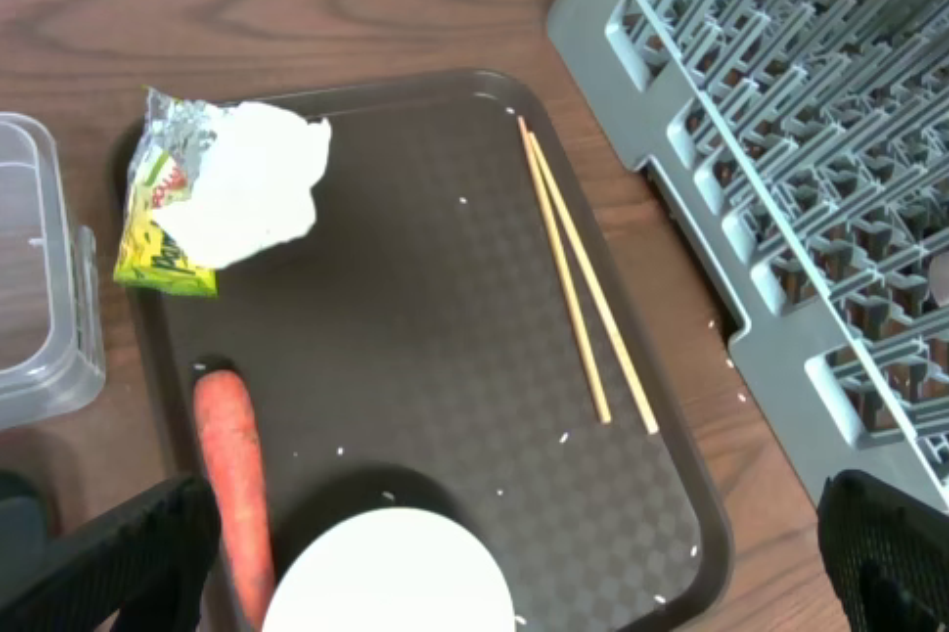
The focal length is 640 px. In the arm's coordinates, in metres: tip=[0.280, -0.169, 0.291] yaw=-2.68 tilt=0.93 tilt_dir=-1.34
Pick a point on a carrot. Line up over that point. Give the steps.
Carrot: pixel (224, 404)
Spot straight below the gripper: (364, 551)
Error right in the picture: about -0.079 m
Error up in the picture: about 0.070 m
Picture right, in the arm's axes = (cos(yaw), sin(yaw)) = (cos(-2.68), sin(-2.68)) = (-0.895, -0.445)
Picture up, in the arm's axes = (-sin(yaw), cos(yaw)) = (0.445, -0.895)
Move = error right * picture right + error up * picture up = -0.079 * (-0.895, -0.445) + 0.070 * (0.445, -0.895) = (0.102, -0.027) m
Goal = tip + move = (0.280, -0.169) + (0.102, -0.027) = (0.382, -0.196) m
Length of the move = sqrt(0.102^2 + (-0.027)^2) = 0.106 m
Lined up to begin with (within 0.02 m)? 0.106 >= 0.02, so no
